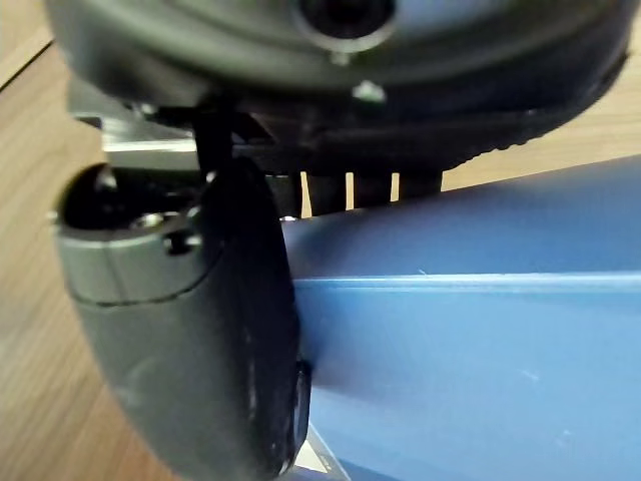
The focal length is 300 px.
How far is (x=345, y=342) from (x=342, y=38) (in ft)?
0.214

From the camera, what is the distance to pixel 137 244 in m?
0.042

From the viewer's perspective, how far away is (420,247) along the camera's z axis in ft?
0.214

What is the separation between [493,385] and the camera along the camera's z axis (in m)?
0.063

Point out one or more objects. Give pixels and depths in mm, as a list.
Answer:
- folder (480, 331): 58 mm

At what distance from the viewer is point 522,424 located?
0.065m

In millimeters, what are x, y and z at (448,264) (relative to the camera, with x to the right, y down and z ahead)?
(23, 3, 59)

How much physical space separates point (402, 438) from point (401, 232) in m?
0.063

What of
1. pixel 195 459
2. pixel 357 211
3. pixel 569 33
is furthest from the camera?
pixel 357 211

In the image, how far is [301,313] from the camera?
0.080 m

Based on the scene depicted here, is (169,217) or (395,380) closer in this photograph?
(169,217)

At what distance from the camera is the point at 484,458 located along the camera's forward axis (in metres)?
0.077

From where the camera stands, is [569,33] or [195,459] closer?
[569,33]

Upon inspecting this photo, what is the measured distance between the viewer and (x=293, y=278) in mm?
76

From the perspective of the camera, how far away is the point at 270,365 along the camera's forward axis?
65 millimetres

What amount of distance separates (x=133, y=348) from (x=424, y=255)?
5.6cm

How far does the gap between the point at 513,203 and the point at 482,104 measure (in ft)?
0.083

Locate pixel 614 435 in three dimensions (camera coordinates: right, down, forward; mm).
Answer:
(55, 36, 56)
